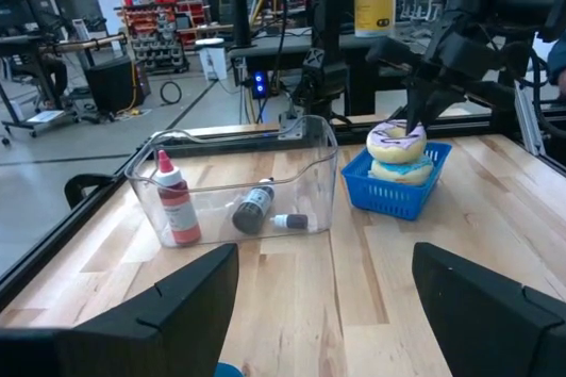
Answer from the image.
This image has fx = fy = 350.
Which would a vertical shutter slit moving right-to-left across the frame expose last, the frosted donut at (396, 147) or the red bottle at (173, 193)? the red bottle
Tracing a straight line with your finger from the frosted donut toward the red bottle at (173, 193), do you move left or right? left
